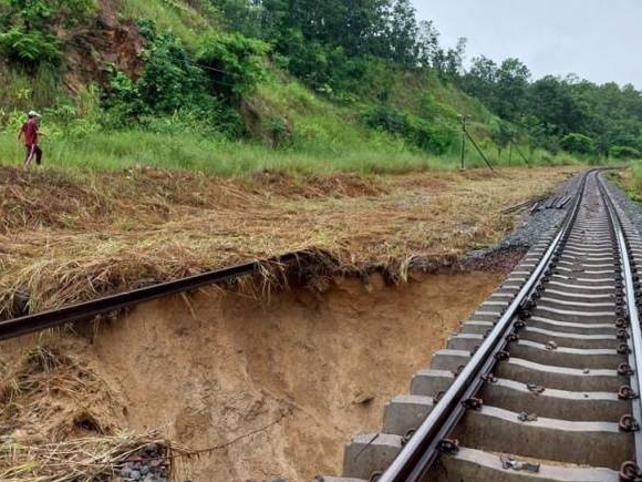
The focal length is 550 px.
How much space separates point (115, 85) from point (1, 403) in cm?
1241

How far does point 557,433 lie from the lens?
272 cm

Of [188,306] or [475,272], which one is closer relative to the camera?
[188,306]

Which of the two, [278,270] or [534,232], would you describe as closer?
[278,270]

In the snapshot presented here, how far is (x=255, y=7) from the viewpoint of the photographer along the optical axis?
108 ft

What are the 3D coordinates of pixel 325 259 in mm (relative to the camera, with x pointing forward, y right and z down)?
(6133, 60, 202)

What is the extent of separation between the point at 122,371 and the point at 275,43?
101ft

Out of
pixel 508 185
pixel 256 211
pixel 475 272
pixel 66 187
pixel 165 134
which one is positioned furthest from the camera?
pixel 508 185

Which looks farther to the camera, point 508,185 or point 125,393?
point 508,185

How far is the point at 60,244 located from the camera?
6266mm

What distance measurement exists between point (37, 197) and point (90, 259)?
3172 mm

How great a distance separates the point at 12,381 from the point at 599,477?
12.0 feet

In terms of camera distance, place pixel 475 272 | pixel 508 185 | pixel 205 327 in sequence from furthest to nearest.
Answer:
pixel 508 185
pixel 475 272
pixel 205 327

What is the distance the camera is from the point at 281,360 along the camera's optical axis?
5.58 meters

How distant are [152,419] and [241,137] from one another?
1436cm

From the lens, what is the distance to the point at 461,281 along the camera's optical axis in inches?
256

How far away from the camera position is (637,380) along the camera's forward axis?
3.12 metres

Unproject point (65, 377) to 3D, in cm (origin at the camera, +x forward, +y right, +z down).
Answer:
(412, -181, 96)

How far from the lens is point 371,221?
892 cm

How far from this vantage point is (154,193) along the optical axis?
9679 millimetres

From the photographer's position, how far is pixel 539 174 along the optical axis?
1183 inches

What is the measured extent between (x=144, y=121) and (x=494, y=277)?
10.9 meters

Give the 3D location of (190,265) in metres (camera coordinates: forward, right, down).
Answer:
(5.58, -1.28, 0.23)
